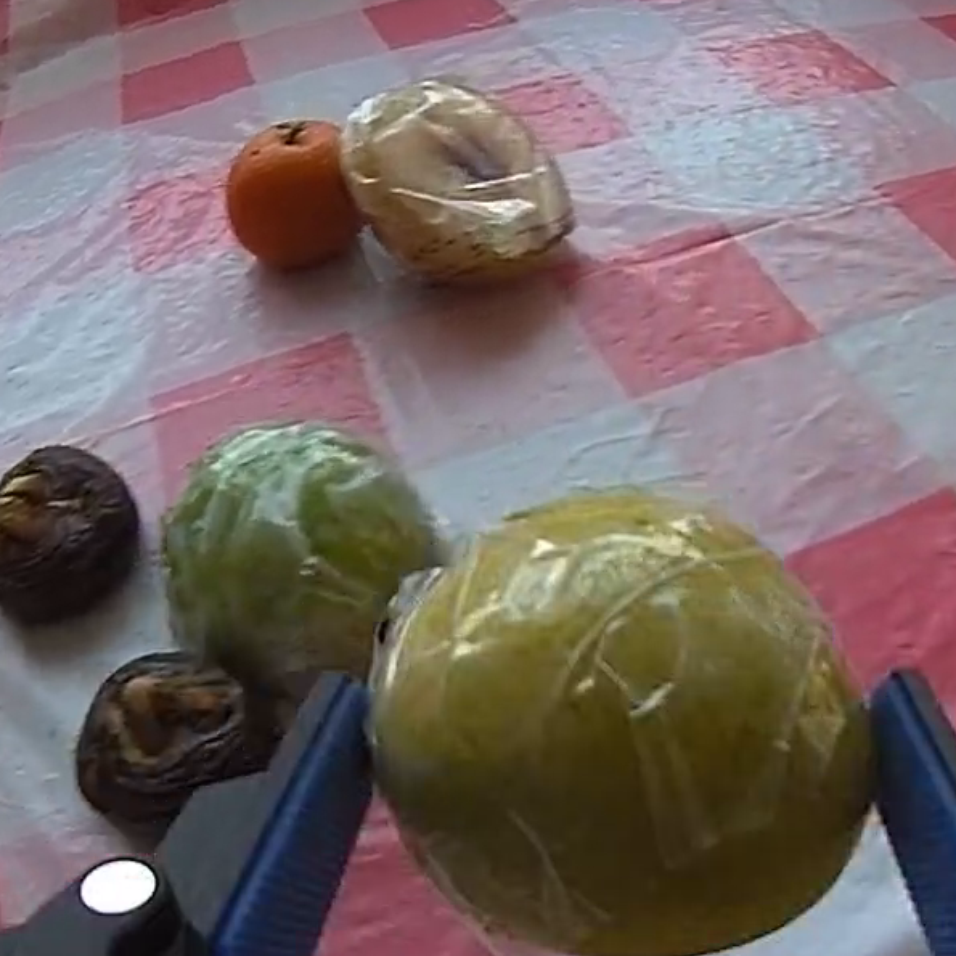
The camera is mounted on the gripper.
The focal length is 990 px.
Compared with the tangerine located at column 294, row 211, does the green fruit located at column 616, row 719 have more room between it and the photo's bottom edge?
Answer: No
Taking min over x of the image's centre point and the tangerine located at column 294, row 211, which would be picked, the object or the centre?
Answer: The object
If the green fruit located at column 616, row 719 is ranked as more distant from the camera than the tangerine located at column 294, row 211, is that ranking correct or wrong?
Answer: Wrong
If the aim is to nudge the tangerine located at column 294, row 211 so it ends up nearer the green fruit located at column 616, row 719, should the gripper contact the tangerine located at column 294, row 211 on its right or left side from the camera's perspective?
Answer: Left
